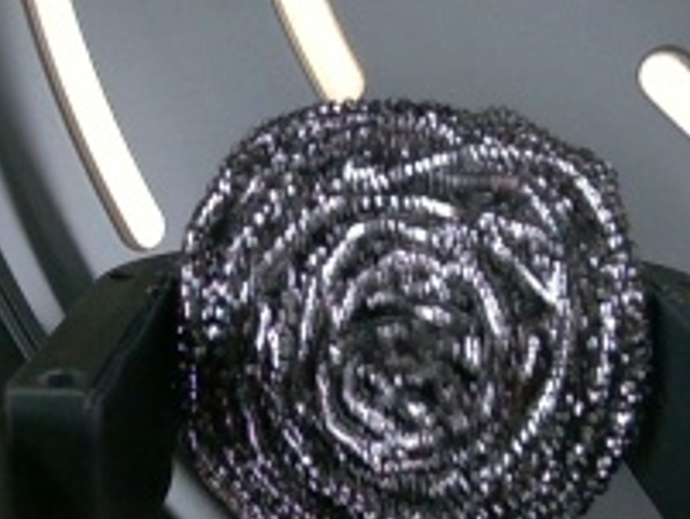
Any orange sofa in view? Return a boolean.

false

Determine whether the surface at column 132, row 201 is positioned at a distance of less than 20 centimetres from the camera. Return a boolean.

true

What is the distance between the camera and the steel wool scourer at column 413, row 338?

approx. 6.7 centimetres

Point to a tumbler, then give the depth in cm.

no tumbler in view

